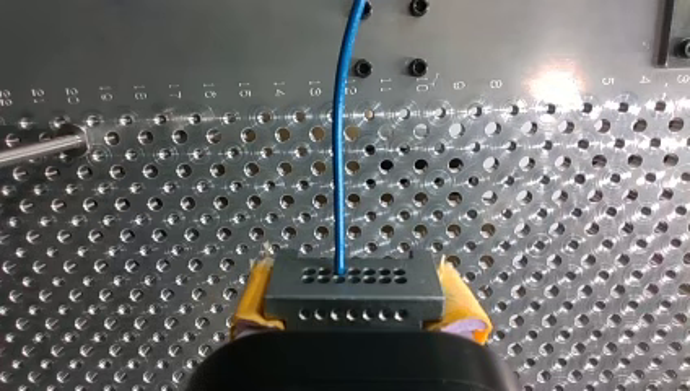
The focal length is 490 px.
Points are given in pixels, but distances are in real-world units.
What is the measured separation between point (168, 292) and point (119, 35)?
0.157 m

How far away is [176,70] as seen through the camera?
0.906ft

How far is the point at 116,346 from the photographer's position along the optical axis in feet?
1.074

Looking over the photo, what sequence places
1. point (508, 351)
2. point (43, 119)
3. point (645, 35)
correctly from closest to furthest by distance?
point (645, 35) < point (43, 119) < point (508, 351)

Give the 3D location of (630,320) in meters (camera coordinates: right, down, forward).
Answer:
(0.176, 0.069, 0.306)

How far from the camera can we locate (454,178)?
0.286m

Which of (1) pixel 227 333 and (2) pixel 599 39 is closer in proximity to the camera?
(2) pixel 599 39

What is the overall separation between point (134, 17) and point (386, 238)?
0.189 meters

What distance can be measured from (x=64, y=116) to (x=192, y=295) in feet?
0.427

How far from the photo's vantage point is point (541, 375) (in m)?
0.324

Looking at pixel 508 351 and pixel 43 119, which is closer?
pixel 43 119

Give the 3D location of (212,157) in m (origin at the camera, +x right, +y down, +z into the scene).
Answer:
(-0.079, -0.031, 0.289)

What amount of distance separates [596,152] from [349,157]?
14.0 cm

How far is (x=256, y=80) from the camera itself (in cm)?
27.6

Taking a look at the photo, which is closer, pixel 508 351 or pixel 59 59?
pixel 59 59

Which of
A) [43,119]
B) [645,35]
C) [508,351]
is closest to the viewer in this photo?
[645,35]

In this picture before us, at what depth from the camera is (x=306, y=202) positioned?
294mm

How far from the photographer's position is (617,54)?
0.264 metres

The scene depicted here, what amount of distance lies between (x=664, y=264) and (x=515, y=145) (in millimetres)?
118

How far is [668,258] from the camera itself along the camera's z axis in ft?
0.965

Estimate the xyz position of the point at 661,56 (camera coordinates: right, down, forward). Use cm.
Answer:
(16.8, -8.2, 26.2)

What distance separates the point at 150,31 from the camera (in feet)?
0.889

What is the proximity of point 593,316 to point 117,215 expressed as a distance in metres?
0.300
